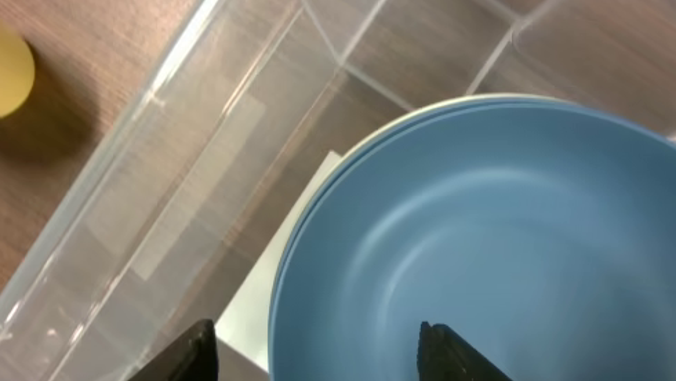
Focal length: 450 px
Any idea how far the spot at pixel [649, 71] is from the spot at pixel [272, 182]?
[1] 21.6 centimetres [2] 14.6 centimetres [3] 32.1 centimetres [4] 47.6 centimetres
[1] 21.6 centimetres
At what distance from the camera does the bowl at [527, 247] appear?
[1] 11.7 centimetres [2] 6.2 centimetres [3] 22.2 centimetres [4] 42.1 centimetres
[3] 22.2 centimetres
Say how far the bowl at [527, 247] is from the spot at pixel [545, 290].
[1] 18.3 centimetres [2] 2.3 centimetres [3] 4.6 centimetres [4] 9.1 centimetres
[2] 2.3 centimetres
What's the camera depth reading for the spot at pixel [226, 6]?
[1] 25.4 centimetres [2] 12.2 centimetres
[1] 25.4 centimetres
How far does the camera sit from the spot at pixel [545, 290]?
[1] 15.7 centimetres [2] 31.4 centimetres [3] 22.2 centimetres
[3] 22.2 centimetres
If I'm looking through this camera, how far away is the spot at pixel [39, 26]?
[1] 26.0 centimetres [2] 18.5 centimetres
[1] 26.0 centimetres
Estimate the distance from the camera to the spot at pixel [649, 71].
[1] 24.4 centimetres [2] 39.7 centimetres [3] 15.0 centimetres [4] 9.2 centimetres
[1] 24.4 centimetres
